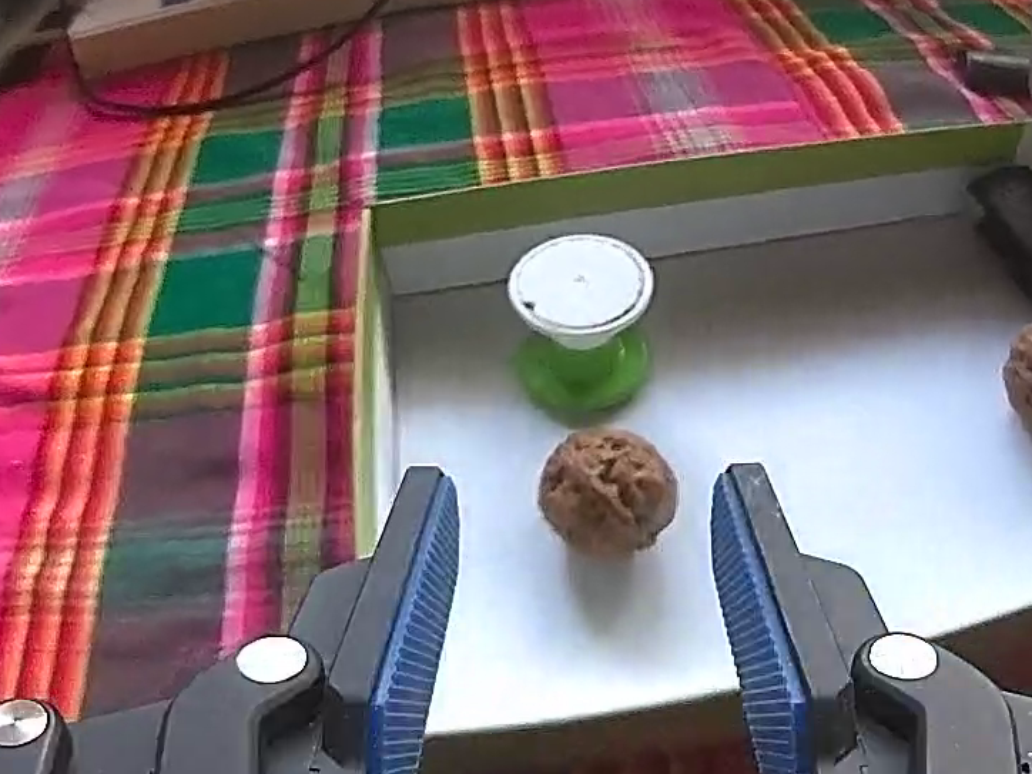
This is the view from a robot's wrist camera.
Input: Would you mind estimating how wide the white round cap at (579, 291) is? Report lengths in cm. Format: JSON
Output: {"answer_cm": 3}
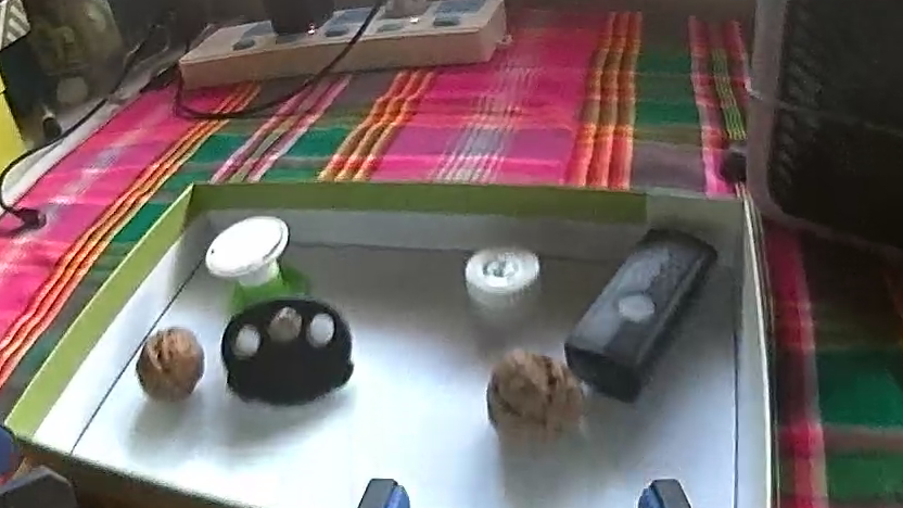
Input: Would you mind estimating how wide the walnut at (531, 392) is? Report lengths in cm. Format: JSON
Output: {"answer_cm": 3}
